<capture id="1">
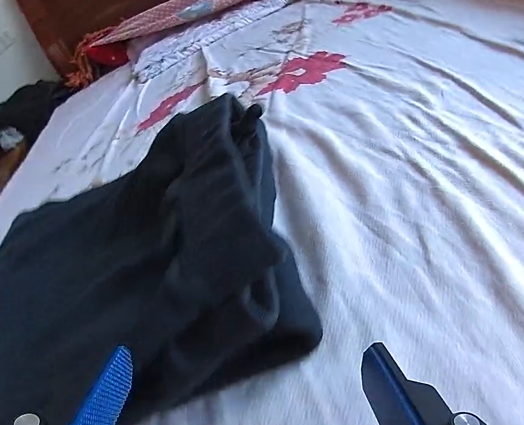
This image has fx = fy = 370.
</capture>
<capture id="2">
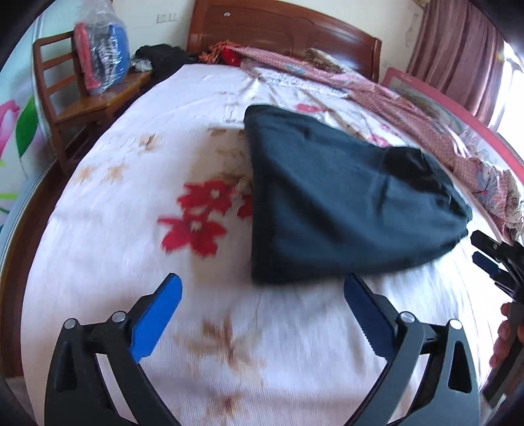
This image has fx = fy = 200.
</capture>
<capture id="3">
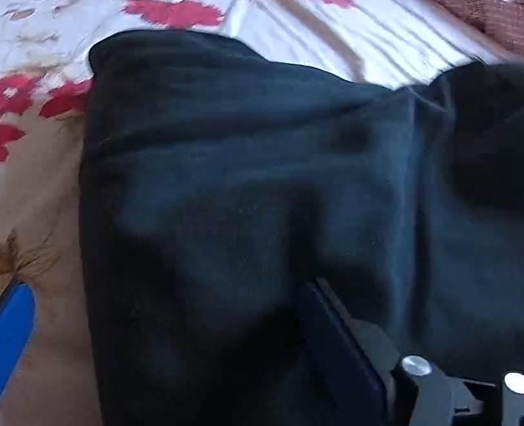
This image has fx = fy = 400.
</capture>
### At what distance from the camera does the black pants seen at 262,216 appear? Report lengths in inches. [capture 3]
5.3 inches

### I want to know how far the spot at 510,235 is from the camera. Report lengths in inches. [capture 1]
6.5 inches

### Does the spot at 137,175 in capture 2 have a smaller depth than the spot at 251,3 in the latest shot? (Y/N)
Y

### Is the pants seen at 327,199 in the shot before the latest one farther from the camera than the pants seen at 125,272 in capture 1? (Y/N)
N

